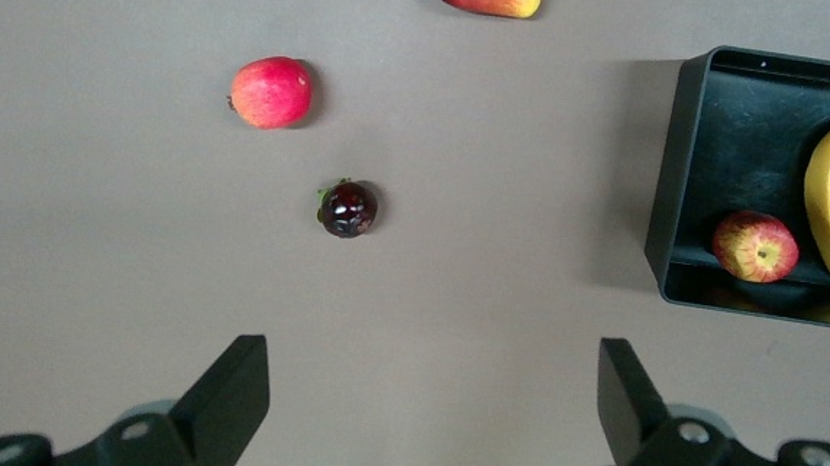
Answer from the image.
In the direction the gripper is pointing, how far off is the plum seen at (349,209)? 42.2 centimeters
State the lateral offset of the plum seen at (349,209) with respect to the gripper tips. left: 11.4 centimeters
